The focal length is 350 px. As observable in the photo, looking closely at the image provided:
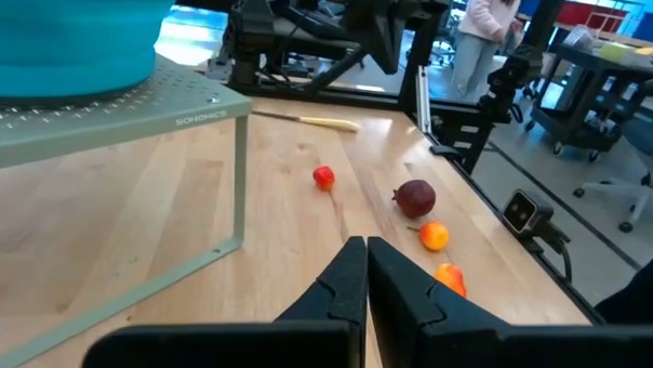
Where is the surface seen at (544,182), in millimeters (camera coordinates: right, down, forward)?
(1767, -12, 2795)

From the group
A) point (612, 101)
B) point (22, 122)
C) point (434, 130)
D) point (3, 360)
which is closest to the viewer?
point (22, 122)

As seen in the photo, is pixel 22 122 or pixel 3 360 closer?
pixel 22 122

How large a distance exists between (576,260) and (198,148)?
88.06 inches

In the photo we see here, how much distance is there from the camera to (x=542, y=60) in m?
0.786

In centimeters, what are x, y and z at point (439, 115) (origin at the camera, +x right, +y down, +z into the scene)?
(27.1, -16.5, 83.8)

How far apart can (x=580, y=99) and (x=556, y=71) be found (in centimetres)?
45.6

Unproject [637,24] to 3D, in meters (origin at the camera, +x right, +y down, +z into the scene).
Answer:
(2.939, -1.508, 3.254)

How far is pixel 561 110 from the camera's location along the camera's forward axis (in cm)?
354.4

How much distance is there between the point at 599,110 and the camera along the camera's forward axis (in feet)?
11.081

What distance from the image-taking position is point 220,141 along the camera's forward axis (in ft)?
1.768

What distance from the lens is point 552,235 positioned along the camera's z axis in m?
0.407

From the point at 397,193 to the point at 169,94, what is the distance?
29.3 cm

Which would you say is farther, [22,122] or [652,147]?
[652,147]

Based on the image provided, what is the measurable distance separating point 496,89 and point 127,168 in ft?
2.651

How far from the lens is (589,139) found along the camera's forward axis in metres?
3.269

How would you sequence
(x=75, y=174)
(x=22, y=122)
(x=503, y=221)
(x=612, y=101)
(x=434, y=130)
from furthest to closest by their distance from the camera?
(x=612, y=101) > (x=434, y=130) > (x=503, y=221) > (x=75, y=174) > (x=22, y=122)

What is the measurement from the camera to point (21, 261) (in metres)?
0.297

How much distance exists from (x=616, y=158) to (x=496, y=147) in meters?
1.422

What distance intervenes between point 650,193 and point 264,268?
3345mm

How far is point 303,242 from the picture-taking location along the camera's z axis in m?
0.374

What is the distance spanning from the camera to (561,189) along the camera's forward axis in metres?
2.725
